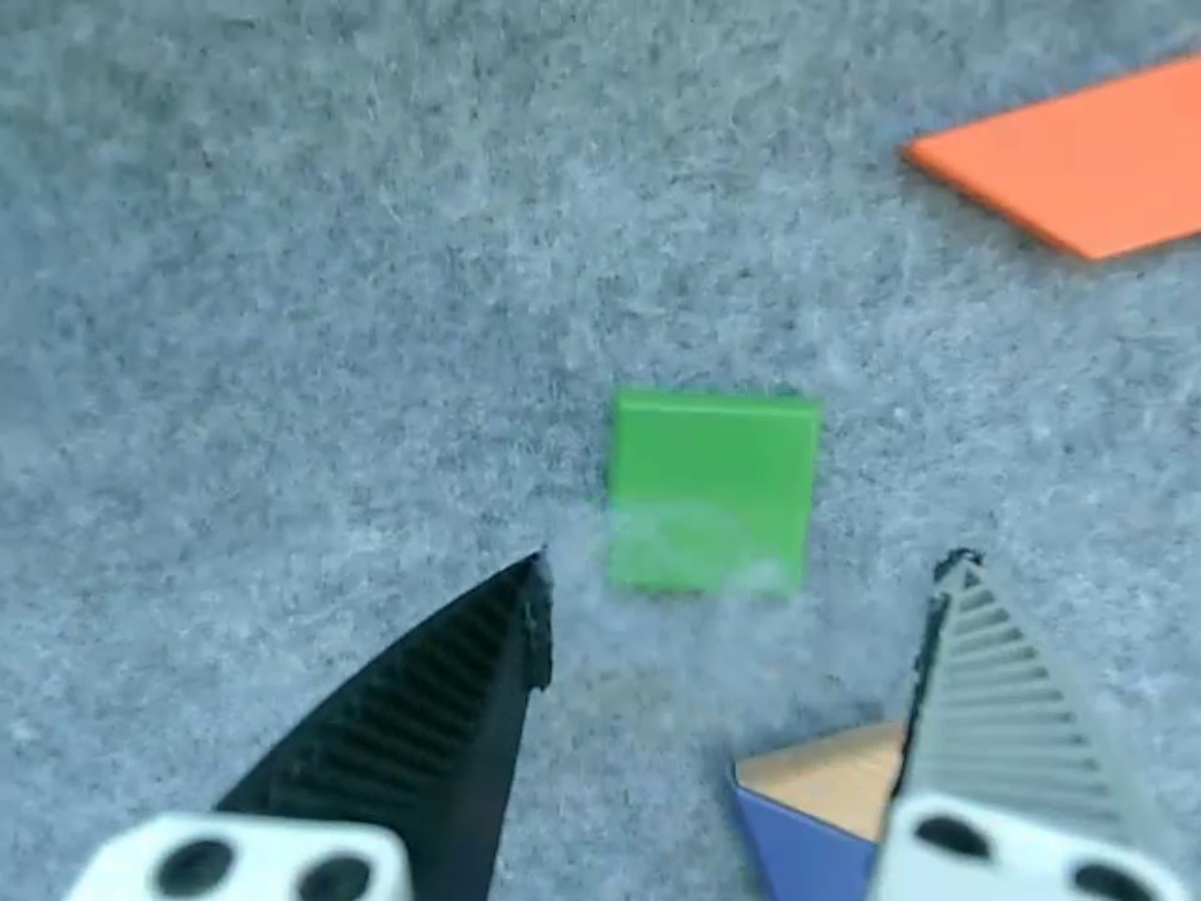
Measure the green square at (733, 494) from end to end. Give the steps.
Real size ≈ 3.4 cm
Edges: (611, 488), (809, 498)
Apparent size = √((809 − 611)² + (498 − 488)²) = 198 px
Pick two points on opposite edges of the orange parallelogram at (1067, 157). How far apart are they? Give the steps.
Real size ≈ 2.5 cm
Edges: (1050, 99), (1097, 258)
Apparent size = √((1097 − 1050)² + (258 − 99)²) = 166 px
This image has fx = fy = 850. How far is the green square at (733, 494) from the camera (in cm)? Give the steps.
Distance from the camera = focal length × real size / apparent size = 850 × 3.4 / 198 = 14.6 cm
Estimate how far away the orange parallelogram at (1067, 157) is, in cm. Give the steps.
Distance from the camera = focal length × real size / apparent size = 850 × 2.5 / 166 = 12.8 cm
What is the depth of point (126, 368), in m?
0.155
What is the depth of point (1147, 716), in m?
0.162
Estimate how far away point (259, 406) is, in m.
0.155
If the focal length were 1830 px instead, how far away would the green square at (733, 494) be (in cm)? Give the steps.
Distance from the camera = focal length × real size / apparent size = 1830 × 3.4 / 198 = 31.4 cm
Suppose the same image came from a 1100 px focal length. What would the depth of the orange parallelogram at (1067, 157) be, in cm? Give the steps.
Distance from the camera = focal length × real size / apparent size = 1100 × 2.5 / 166 = 16.6 cm
